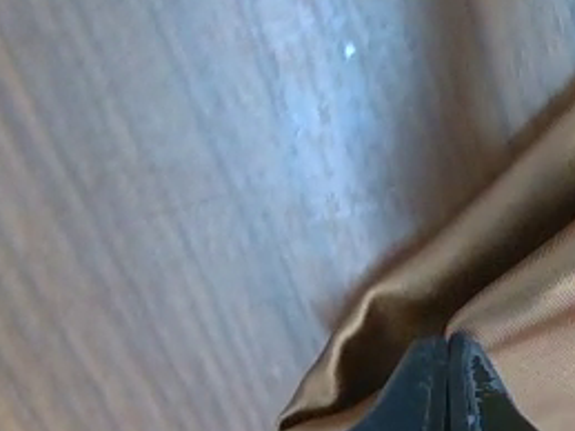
If I'm looking through this camera, how far away is the surface at 476,301?
=> 0.167 m.
Which one is farther, camera-wise: the surface at 420,23 or the surface at 278,323?
=> The surface at 278,323.
What depth does the camera see the surface at 491,145 at?
=> 0.160 m.
What's the length of the vector from the surface at 438,36 to the surface at 278,323?
=> 0.068 m.
How far are the surface at 491,145 and the surface at 420,23 from each other?
=> 0.026 m.
What is the depth value of the surface at 58,14?
=> 0.168 m.
I want to know how far the surface at 387,1 is from the camera.
=> 0.154 m.
Guess how far the surface at 438,36 is from the lens.
=> 0.154 m.
